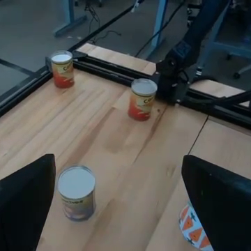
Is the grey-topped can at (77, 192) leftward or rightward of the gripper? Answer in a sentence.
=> To reach the grey-topped can at (77, 192), the hand has to go left.
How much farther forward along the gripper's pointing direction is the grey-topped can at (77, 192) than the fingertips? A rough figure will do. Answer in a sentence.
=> To be level with the grey-topped can at (77, 192), the gripper must still advance 23 cm.
